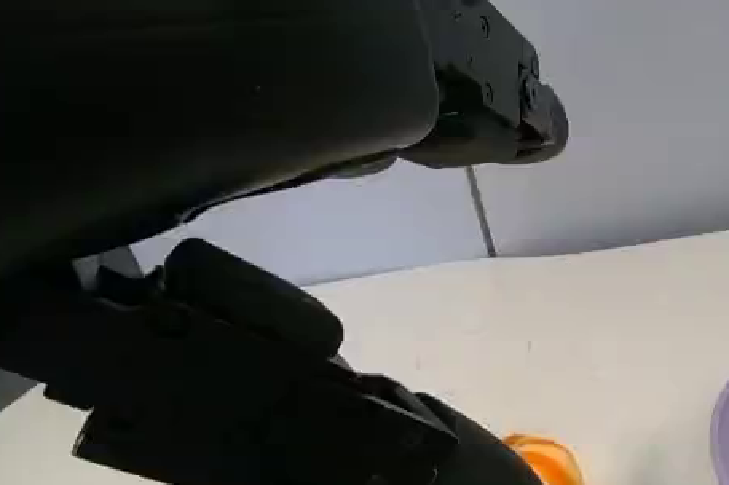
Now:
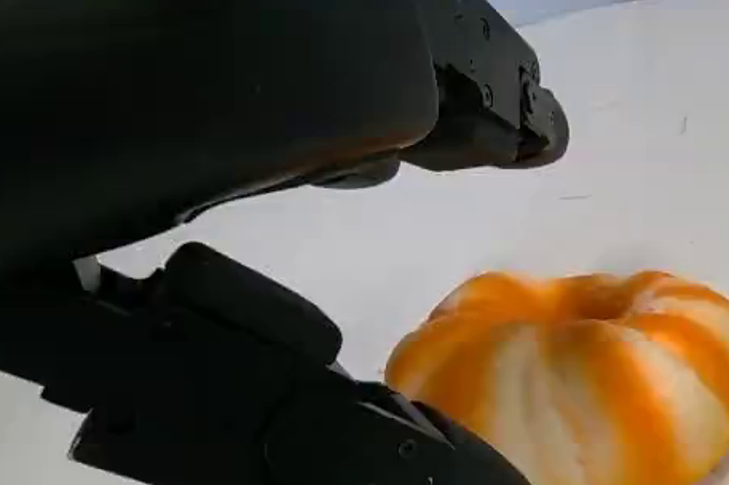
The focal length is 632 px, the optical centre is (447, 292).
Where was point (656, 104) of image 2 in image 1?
[507, 328]
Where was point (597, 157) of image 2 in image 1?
[468, 363]
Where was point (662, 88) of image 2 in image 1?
[511, 318]
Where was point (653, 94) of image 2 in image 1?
[504, 322]
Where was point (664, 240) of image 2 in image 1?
[520, 418]
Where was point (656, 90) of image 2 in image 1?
[506, 319]
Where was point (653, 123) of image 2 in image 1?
[506, 341]
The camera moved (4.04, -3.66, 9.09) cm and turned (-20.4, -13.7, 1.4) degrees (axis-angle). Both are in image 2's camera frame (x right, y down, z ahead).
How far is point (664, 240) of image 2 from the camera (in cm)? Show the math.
In image 1: (520, 418)
Lens distortion: small
Corrected for the turn = (520, 418) rotated by (20.4, 13.7, -1.4) degrees = (682, 186)
Disparity in y = 186 - 240 = -54 px
Pixels from centre = 186 - 292 = -106 px
Depth = (focal length · move down - pixels from centre · move ahead) / disparity = (632 · (-3.66) - (-106) · 9.09) / (-54) = (-2313.12 - (-963.54)) / (-54) = -1349.58 / (-54) = 25.0 cm
